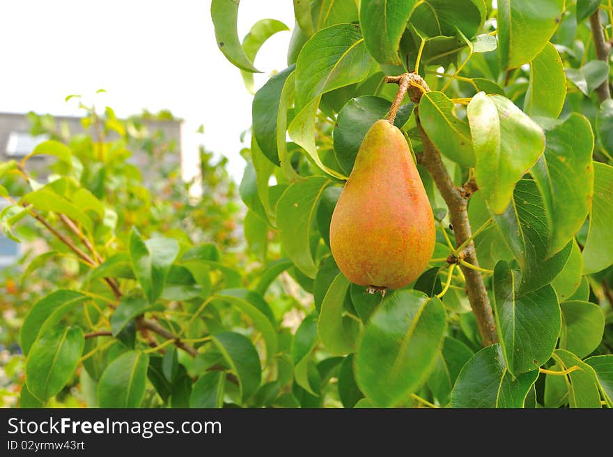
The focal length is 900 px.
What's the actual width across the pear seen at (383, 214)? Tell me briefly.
About 6.1 centimeters across.

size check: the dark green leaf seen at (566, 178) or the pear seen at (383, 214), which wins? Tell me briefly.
Going with the pear.

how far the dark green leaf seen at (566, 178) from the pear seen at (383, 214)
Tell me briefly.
approx 11.1 centimeters

